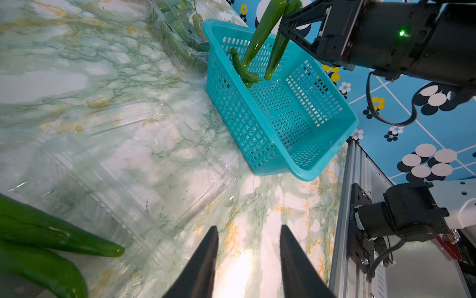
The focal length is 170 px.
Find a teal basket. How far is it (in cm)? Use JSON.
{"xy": [291, 121], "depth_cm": 44.2}
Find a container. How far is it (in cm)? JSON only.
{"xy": [52, 176], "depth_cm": 16.1}
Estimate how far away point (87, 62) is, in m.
0.228
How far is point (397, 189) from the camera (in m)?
0.330
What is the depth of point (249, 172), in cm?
29.5
